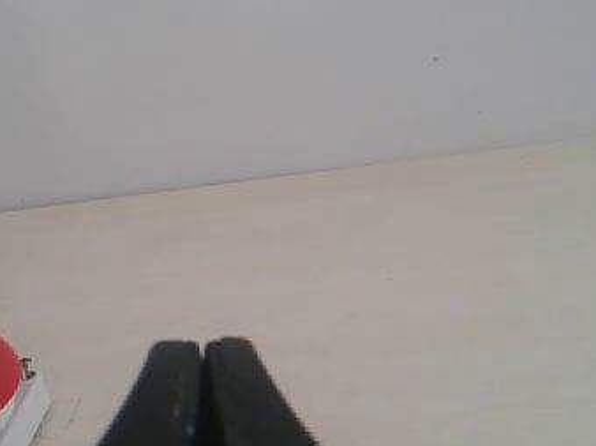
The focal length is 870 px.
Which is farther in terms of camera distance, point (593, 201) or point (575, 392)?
point (593, 201)

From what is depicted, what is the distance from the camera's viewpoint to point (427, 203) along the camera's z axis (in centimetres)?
63.0

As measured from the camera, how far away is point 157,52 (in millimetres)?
640

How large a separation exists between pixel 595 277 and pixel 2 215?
1.458 ft

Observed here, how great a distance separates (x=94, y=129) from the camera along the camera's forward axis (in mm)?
670

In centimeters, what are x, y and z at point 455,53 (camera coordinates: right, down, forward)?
(11.6, -12.5, 65.4)

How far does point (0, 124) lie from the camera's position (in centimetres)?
66.4

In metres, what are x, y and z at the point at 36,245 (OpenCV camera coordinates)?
(-0.197, 0.018, 0.641)

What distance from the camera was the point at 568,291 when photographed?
517mm

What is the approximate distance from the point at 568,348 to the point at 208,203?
295mm

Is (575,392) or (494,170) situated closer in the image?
(575,392)

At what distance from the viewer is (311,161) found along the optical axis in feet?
2.278

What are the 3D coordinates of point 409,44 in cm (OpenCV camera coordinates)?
(8.2, -13.2, 64.9)

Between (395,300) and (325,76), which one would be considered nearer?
(395,300)

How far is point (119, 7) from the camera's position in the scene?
0.621 m

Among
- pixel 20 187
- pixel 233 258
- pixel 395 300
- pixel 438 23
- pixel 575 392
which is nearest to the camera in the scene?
pixel 575 392

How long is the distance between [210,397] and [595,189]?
0.564 metres

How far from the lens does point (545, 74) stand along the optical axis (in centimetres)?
66.7

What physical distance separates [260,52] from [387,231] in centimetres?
16.5

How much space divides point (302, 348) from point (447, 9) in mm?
286

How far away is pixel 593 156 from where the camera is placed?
0.668m

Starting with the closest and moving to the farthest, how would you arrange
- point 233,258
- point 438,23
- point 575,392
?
point 575,392 < point 233,258 < point 438,23

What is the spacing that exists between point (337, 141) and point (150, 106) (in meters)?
0.149
